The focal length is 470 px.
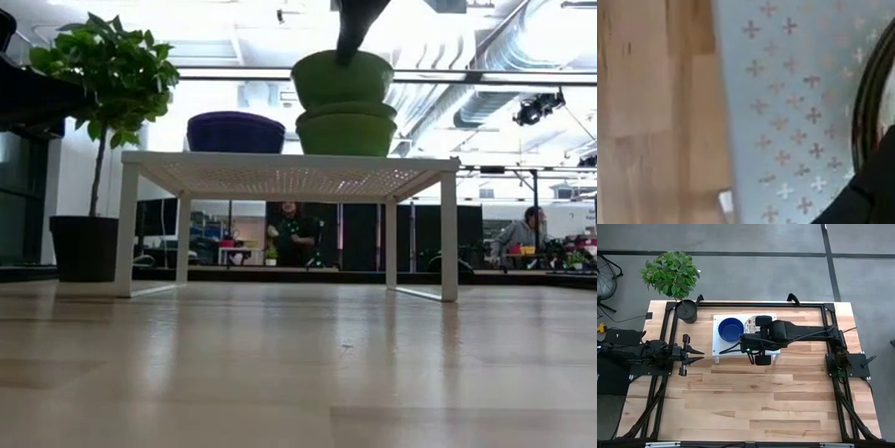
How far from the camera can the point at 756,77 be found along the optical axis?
20.2cm

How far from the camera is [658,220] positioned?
348mm

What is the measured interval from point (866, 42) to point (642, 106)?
0.565 feet

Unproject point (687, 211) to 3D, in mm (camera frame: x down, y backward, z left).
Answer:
(67, -350, 36)

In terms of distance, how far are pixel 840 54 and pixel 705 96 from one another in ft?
0.484

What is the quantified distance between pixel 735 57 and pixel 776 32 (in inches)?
0.77

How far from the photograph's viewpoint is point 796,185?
0.215 m

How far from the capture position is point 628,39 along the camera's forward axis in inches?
12.72

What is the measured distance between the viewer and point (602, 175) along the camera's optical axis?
33.6cm

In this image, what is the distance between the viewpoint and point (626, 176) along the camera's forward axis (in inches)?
13.35

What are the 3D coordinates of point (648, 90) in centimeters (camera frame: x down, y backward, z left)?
(-1.5, -33.1, 5.9)

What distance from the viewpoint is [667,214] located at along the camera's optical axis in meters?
0.349

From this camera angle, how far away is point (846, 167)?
0.720ft

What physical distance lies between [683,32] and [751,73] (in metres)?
0.138

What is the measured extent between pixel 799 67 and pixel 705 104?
14.3 centimetres

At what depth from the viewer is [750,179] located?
0.211 metres

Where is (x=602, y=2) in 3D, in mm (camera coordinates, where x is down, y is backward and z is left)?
(-68, -316, 85)
